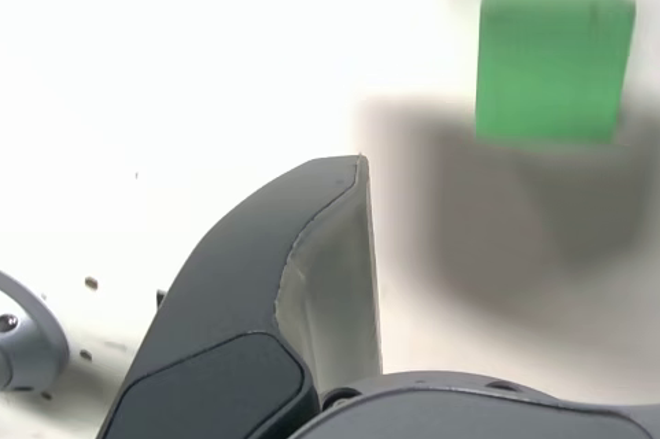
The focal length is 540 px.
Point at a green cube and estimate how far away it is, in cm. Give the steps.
Pixel: (553, 39)
Edges: (479, 59), (624, 63)
Size in pixels = sqrt((624 - 479)^2 + (63 - 59)^2) = 145 px
Real size: about 3.9 cm
Distance from the camera = focal length * real size / size in pixels = 540 * 3.9 / 145 = 14.5 cm
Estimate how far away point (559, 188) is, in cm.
21.0
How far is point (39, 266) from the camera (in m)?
0.30
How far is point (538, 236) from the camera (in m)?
0.22
